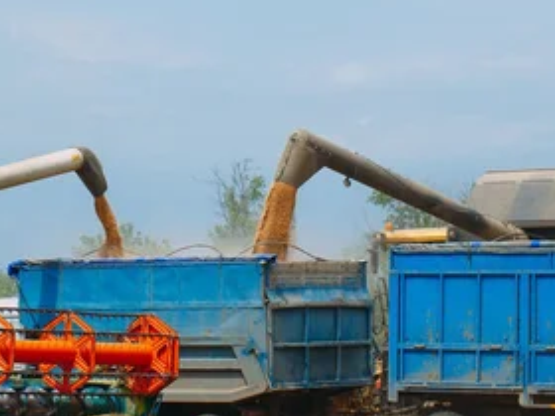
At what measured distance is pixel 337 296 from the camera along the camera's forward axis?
25.1m

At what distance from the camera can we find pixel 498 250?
22798 mm

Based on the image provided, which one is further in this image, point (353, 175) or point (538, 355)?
point (353, 175)

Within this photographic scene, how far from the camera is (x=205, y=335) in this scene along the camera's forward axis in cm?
2408

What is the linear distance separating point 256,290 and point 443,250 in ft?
7.26

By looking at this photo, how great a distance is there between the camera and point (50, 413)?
69.6 ft

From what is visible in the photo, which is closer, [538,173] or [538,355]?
[538,355]

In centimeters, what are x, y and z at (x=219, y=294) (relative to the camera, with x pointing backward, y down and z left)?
(-2404, 98, 66)

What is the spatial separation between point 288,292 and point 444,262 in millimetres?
2040

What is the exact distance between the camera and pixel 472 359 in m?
22.8

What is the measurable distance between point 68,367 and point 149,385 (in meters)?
1.09

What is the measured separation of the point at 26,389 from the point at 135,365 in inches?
50.6

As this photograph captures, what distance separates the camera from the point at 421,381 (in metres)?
23.0

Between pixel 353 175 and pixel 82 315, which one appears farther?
pixel 353 175

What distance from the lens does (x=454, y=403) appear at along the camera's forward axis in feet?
75.6

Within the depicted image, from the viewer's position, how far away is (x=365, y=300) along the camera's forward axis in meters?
25.6

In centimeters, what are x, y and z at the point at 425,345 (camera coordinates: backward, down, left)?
(-2311, 149, -160)

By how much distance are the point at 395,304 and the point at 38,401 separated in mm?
4334

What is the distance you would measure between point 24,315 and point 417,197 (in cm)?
723

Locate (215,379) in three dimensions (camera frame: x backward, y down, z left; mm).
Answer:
(-23930, 1930, 704)

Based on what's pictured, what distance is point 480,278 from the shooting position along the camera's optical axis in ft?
75.0
